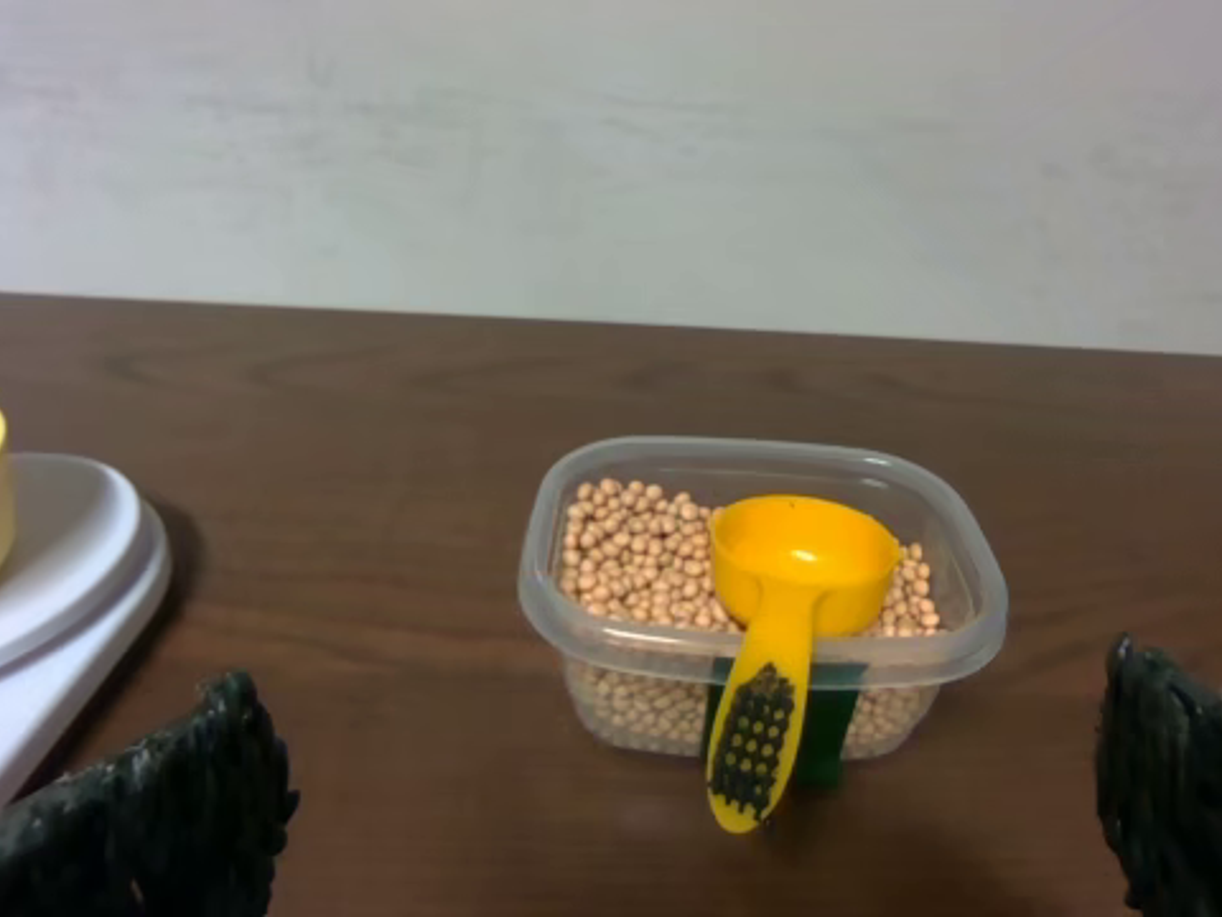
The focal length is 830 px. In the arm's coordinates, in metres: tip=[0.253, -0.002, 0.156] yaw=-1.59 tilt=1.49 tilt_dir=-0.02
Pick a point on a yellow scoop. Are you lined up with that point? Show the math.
Yellow scoop: pixel (808, 556)
Spot straight below the gripper: below the picture
Error right in the picture ≈ 0.056 m
Error up in the picture ≈ 0.180 m
Picture right, in the arm's axes = (cos(yaw), sin(yaw)) = (cos(-1.59), sin(-1.59)) = (-0.019, -1.000)
Picture up, in the arm's axes = (-sin(yaw), cos(yaw)) = (1.000, -0.019)
Move = error right · picture right + error up · picture up = 0.056 · (-0.019, -1.000) + 0.180 · (1.000, -0.019) = (0.179, -0.059) m
New position = tip + move = (0.253, -0.002) + (0.179, -0.059) = (0.432, -0.061) m
Length of the move = √(0.179² + (-0.059)²) = 0.188 m
Lined up (within 0.02 m)? 0.188 ≥ 0.02, so no
